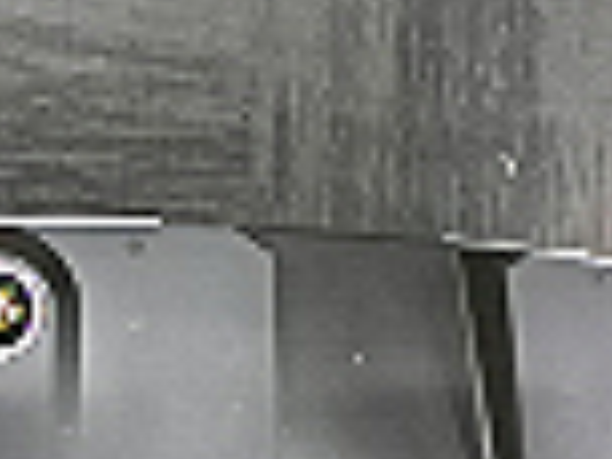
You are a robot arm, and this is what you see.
depth reading for pixel (181, 438)	16.6 inches.
pixel (567, 237) distance from viewpoint	37.9 inches.
pixel (84, 4) camera range	28.3 inches.
pixel (543, 374) vs pixel (374, 221) closest	Pixel (543, 374).
measured distance pixel (543, 374) to pixel (374, 221)	12.5 inches.
pixel (366, 189) range from camera	32.9 inches.
viewer distance to pixel (334, 148)	32.5 inches.
real distance pixel (84, 4) to pixel (334, 148)	11.8 inches.
